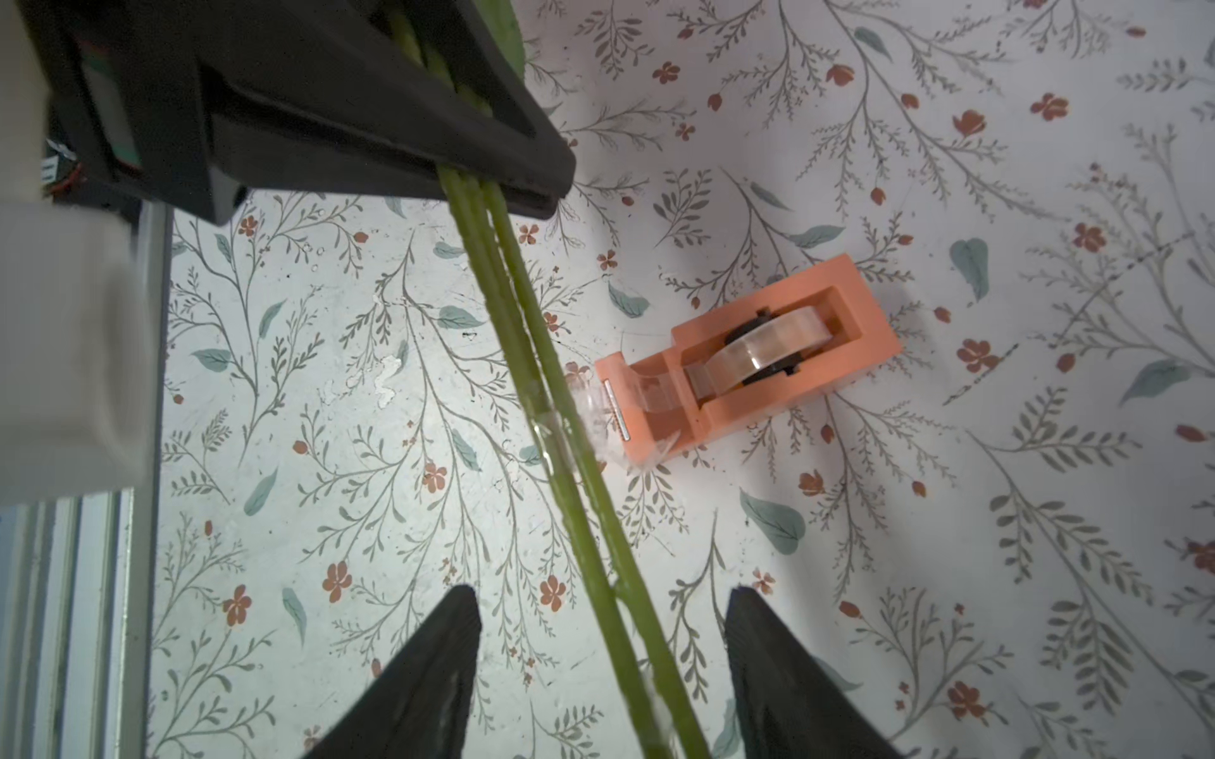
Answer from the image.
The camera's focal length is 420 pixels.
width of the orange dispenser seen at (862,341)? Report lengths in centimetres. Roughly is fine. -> 5 centimetres
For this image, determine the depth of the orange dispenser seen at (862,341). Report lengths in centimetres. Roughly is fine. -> 16 centimetres
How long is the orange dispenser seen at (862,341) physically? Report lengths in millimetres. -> 112 millimetres
